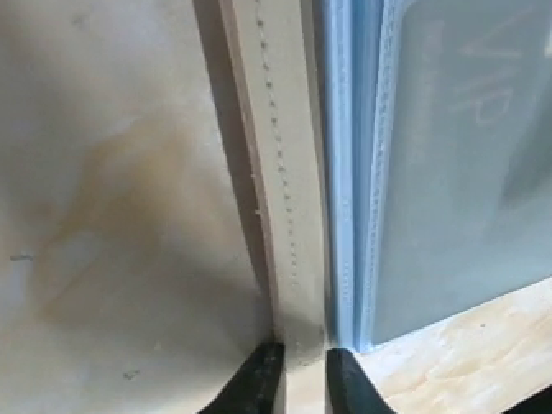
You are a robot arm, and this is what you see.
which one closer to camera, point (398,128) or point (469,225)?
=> point (398,128)
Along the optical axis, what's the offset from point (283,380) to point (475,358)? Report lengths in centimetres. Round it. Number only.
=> 6
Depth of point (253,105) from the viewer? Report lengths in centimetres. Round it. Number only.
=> 10
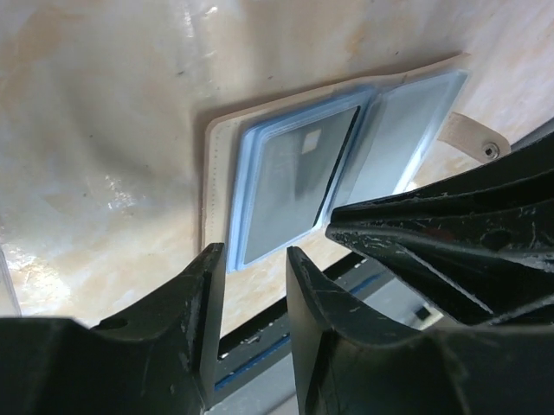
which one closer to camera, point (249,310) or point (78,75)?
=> point (78,75)
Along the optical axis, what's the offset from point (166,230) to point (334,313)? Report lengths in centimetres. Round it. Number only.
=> -8
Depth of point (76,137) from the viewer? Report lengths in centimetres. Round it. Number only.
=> 11
